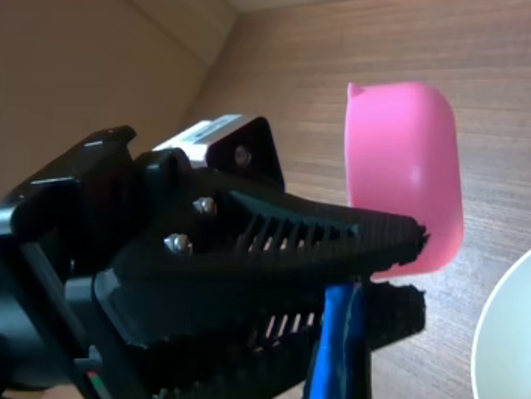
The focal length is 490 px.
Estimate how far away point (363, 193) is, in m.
0.154
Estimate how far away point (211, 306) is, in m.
0.123
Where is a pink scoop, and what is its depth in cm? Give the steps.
Location: (400, 121)
Edges: (348, 183), (457, 173)
Size in the image = sqrt((457 - 348)^2 + (183 - 173)^2) = 109 px
Actual size ≈ 3.6 cm
Depth = focal length * actual size / size in the image = 490 * 3.6 / 109 = 16.2 cm
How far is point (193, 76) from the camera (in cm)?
85.5
